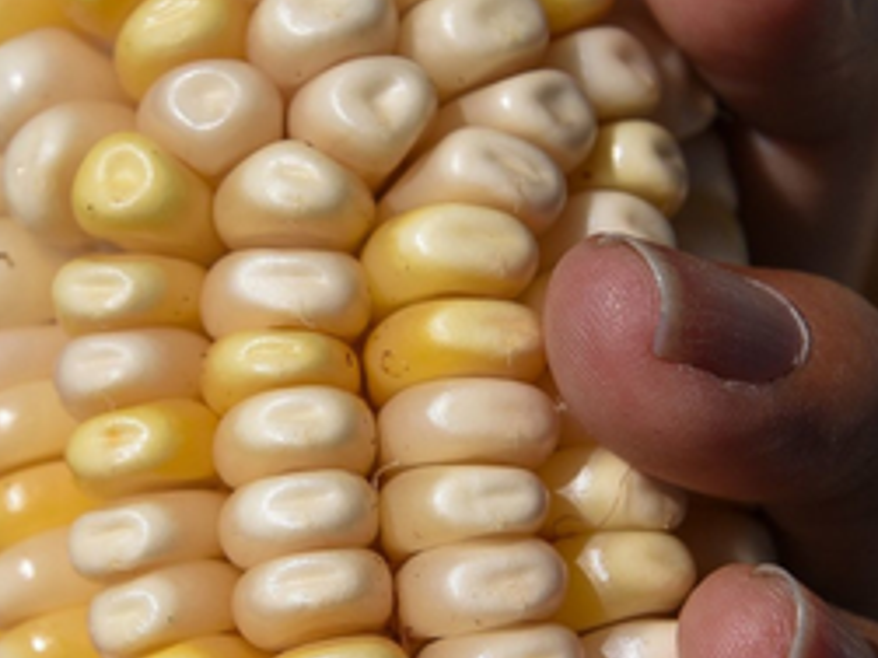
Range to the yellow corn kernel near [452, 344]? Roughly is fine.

Estimated at 17 cm.

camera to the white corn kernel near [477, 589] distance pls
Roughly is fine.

17 cm.

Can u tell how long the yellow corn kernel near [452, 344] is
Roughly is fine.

I'd put the yellow corn kernel near [452, 344] at 1 cm.

